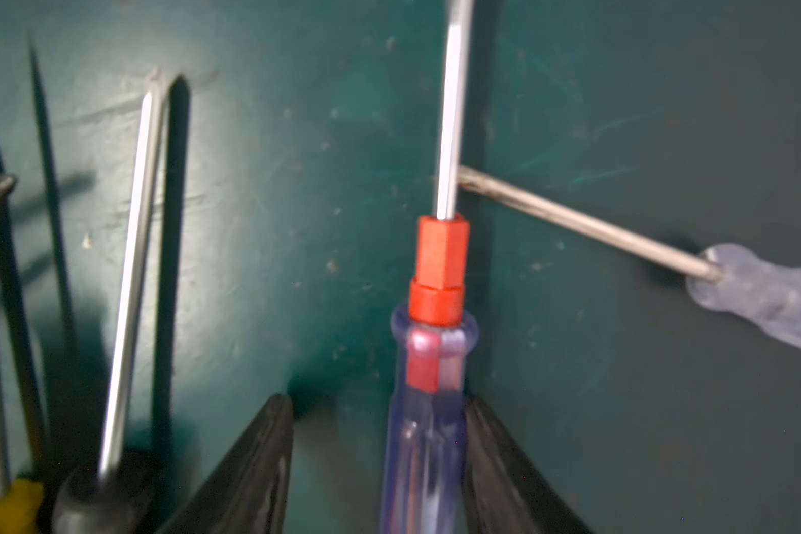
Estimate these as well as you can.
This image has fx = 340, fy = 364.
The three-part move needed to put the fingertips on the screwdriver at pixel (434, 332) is 1.3 centimeters right, 3.0 centimeters up and 0.1 centimeters forward.
